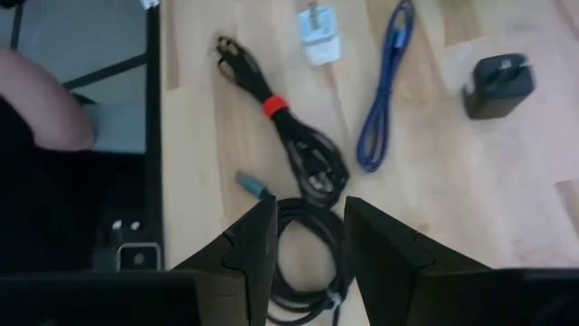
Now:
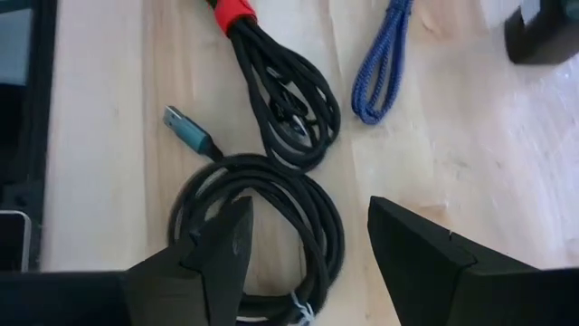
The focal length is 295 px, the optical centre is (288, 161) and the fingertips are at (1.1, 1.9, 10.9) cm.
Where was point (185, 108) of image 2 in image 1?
[248, 170]
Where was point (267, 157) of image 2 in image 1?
[303, 199]
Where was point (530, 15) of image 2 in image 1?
[471, 90]
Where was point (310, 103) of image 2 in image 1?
[328, 161]
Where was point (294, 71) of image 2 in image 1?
[316, 142]
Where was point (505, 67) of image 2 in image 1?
[465, 122]
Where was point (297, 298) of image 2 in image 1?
[329, 291]
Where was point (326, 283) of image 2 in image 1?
[347, 280]
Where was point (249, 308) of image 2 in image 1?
[295, 299]
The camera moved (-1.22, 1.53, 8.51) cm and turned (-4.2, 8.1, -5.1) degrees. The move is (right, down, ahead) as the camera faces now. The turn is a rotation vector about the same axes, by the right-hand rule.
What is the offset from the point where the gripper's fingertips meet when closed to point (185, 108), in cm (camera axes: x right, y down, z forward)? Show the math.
In image 1: (248, 170)
Lens distortion: small
Corrected for the turn = (248, 170) rotated by (4.2, -8.1, 5.1) degrees = (205, 143)
Shift in y = 143 - 108 = 35 px
Pixels from centre = 143 - 161 = -18 px
Depth = (focal length × move down - pixels from centre × move ahead) / shift = (295 × 1.53 - (-18) × 8.51) / 35 = (451.35 - (-153.18)) / 35 = 604.53 / 35 = 17.3 cm
Right of the camera = (x - centre x) × depth / focal length = (185 - 288) × 17.3 / 295 = -6.0 cm
Down from the camera = (y - centre y) × depth / focal length = (108 - 161) × 17.3 / 295 = -3.1 cm
Offset = (right, down, depth) - fingertips = (-6.0, -3.1, 17.3) - (1.1, 1.9, 10.9) = (-7.1, -5.0, 6.4) cm
Between the fingers? no
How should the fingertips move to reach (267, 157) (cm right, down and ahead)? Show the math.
In image 1: (303, 199)
Lens distortion: small
Corrected for the turn = (303, 199) rotated by (4.2, -8.1, 5.1) degrees = (259, 177)
Shift in y = 177 - 157 = 20 px
Pixels from centre = 177 - 161 = 16 px
Depth = (focal length × move down - pixels from centre × move ahead) / shift = (295 × 1.53 - 16 × 8.51) / 20 = (451.35 - 136.16) / 20 = 315.19 / 20 = 15.8 cm
Right of the camera = (x - centre x) × depth / focal length = (267 - 288) × 15.8 / 295 = -1.1 cm
Down from the camera = (y - centre y) × depth / focal length = (157 - 161) × 15.8 / 295 = -0.2 cm
Offset = (right, down, depth) - fingertips = (-1.1, -0.2, 15.8) - (1.1, 1.9, 10.9) = (-2.2, -2.1, 4.9) cm
Between the fingers? no
